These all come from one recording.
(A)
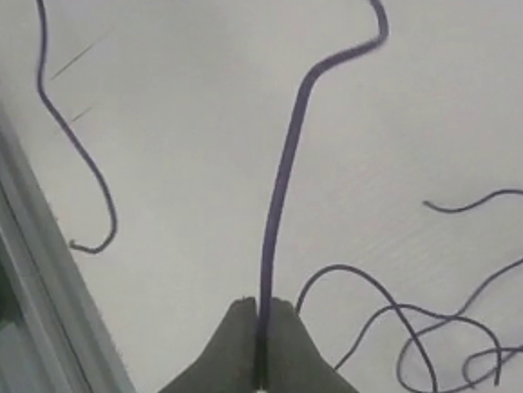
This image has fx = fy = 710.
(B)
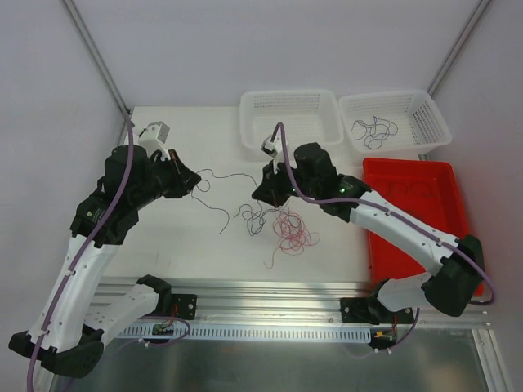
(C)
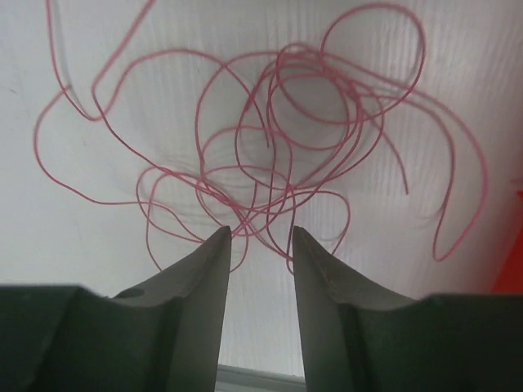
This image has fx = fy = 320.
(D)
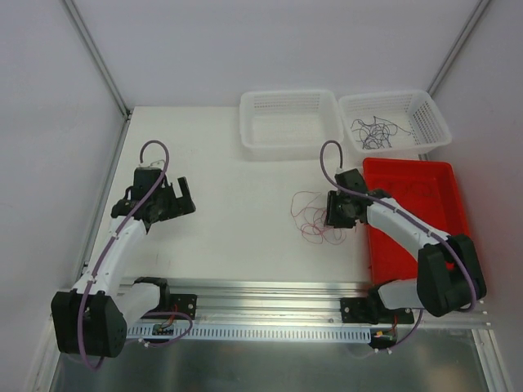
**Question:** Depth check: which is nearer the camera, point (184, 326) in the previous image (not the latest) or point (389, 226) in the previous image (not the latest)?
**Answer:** Point (184, 326) in the previous image (not the latest).

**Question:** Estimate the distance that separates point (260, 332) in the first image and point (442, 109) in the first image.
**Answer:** About 29.4 centimeters.

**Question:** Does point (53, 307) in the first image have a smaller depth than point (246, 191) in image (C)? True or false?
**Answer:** False.

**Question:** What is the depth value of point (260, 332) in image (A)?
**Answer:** About 13.6 centimeters.

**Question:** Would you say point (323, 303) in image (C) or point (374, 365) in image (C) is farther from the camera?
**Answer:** Point (323, 303) in image (C).

